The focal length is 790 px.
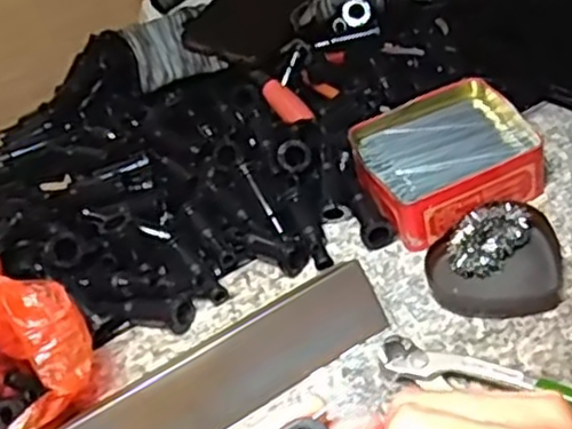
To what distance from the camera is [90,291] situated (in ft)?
1.897

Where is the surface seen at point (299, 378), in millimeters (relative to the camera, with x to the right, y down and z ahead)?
(10, 105, 512)

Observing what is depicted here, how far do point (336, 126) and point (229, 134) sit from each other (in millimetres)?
84

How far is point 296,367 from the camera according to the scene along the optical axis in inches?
20.16

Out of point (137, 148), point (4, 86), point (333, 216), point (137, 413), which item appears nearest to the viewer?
point (137, 413)

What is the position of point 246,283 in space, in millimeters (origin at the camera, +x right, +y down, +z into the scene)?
(-25, 49, 576)

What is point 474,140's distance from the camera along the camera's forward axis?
1.947 feet

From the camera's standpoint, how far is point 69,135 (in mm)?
739

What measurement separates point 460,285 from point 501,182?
8.8 cm

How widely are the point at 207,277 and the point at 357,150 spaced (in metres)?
0.144

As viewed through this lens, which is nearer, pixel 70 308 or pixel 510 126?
pixel 70 308

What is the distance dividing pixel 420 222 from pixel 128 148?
270 millimetres

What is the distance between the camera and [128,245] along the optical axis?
59.8 centimetres

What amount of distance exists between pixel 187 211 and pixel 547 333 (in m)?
0.286

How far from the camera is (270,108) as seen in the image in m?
0.667

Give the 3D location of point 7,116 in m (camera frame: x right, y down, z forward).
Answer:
(-0.248, -0.090, 0.780)

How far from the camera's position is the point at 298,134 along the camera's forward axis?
24.46 inches

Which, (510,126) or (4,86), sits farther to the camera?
(4,86)

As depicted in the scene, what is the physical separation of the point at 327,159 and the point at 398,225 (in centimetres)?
8.8

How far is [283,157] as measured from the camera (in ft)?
1.973

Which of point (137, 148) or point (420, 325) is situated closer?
point (420, 325)

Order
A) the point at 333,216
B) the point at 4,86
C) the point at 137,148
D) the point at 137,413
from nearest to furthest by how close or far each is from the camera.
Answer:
the point at 137,413 < the point at 333,216 < the point at 137,148 < the point at 4,86

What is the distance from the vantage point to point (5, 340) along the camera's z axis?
49.4 cm
